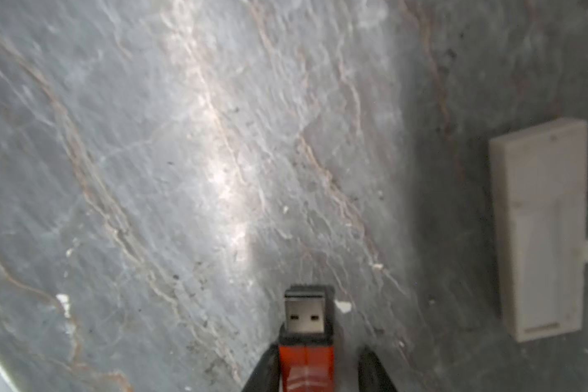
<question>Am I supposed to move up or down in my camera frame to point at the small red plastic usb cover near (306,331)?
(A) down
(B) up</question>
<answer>(B) up</answer>
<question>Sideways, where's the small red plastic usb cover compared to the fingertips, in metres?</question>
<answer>0.006 m left.</answer>
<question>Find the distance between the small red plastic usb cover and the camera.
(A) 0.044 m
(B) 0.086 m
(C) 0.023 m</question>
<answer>(B) 0.086 m</answer>
